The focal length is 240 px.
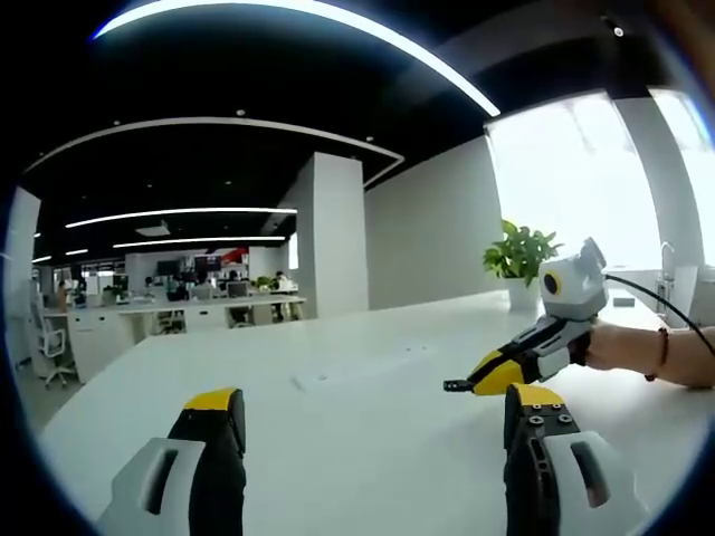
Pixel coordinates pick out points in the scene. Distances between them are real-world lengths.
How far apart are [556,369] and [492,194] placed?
8.237ft

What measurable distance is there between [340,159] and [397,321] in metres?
2.819

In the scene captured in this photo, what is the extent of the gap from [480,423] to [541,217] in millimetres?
2337

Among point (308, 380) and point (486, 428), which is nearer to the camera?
point (486, 428)

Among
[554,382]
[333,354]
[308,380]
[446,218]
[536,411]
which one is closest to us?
[536,411]

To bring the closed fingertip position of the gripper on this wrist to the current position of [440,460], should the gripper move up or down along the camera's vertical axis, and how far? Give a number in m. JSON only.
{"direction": "down", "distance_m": 0.100}

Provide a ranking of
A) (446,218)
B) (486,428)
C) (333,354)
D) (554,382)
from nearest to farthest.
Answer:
(486,428), (554,382), (333,354), (446,218)

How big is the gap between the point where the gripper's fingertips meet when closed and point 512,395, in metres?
0.080

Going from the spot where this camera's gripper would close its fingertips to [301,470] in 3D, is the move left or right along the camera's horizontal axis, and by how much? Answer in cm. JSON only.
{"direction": "left", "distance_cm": 5.2}

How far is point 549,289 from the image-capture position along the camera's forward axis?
0.191 meters

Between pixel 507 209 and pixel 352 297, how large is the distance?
206.4 cm

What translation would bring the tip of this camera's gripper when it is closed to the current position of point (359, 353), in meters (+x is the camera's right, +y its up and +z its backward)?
(-0.015, -0.099, -0.341)

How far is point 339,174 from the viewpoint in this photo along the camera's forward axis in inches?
114.11

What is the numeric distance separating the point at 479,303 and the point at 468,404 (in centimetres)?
85.5

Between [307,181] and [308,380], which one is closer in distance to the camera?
[308,380]

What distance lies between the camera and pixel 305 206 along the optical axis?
2.919 m

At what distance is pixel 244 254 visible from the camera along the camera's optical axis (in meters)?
4.729

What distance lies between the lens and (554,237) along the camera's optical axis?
0.685 m

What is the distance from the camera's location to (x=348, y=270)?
2.884 metres

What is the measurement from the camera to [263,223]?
4905 millimetres

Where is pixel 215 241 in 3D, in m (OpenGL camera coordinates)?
(-3.524, 0.881, -4.591)

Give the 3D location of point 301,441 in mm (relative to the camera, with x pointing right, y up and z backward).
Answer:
(-65, -157, -184)

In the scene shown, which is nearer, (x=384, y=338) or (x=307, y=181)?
(x=384, y=338)

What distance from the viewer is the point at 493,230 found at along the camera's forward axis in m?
2.181

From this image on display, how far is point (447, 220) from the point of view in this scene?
2.658 meters

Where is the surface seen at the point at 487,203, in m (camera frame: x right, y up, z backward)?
(1.283, 0.814, -2.207)

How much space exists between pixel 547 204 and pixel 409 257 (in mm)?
1956
